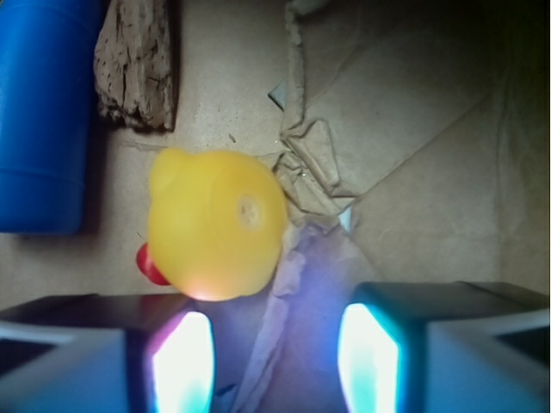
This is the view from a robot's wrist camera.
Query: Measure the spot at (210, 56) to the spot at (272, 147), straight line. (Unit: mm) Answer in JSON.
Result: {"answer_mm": 34}
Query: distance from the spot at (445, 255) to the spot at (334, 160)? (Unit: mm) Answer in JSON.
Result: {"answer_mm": 34}
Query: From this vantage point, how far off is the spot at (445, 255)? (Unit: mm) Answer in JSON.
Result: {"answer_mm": 64}
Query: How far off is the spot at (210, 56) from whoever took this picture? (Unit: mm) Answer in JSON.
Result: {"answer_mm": 81}
